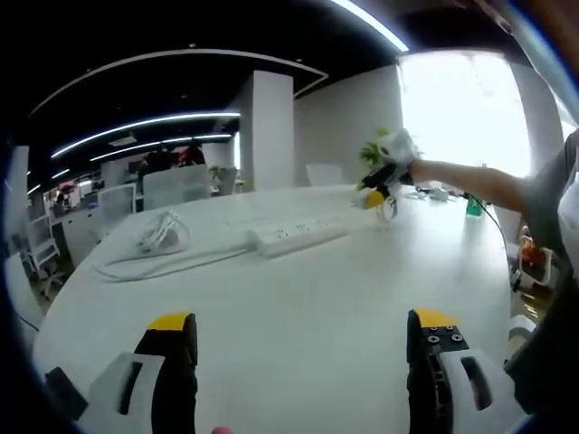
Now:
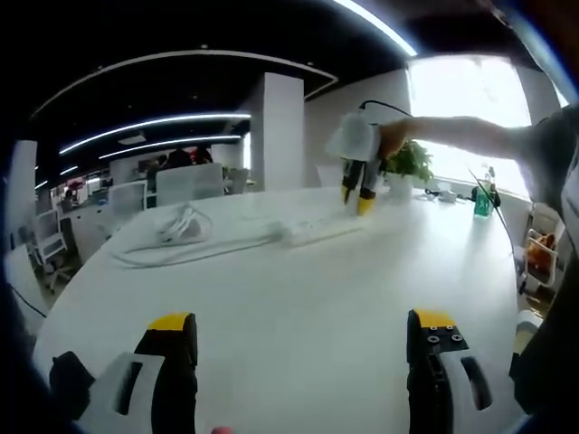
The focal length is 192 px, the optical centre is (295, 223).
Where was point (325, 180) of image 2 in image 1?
[314, 179]
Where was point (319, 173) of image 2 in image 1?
[309, 172]
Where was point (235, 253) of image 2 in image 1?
[209, 266]
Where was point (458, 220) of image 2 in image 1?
[450, 218]
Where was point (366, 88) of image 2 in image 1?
[356, 84]
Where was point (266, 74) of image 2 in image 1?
[255, 72]
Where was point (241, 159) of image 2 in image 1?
[231, 158]
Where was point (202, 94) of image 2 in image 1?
[191, 93]
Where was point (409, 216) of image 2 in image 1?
[400, 215]
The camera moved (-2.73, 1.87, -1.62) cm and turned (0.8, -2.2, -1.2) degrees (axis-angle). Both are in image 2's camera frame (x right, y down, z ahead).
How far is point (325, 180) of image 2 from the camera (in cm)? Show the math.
Same point in image 1: (314, 179)
Lens distortion: small
Without the rotation = (314, 179) rotated by (-0.8, 2.2, 1.2) degrees = (322, 182)
Shift in x = 322 - 325 = -3 px, too small to triangulate
Estimated depth ≈ 154.4 cm
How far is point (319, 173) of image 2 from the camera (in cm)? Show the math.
Same point in image 1: (309, 172)
Lens distortion: small
Without the rotation = (309, 172) rotated by (-0.8, 2.2, 1.2) degrees = (317, 175)
Shift in x = 317 - 319 = -2 px, too small to triangulate
Estimated depth ≈ 155.6 cm
